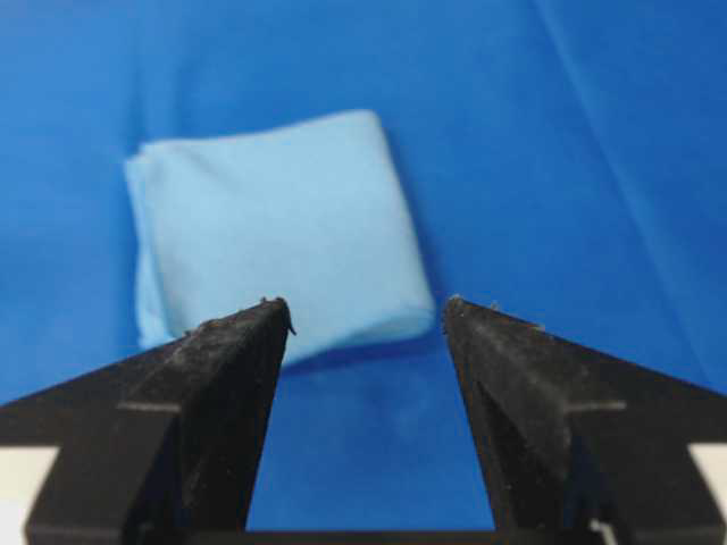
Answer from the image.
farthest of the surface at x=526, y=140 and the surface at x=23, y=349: the surface at x=526, y=140
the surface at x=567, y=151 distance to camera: 44.7 cm
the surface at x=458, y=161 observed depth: 44.4 cm
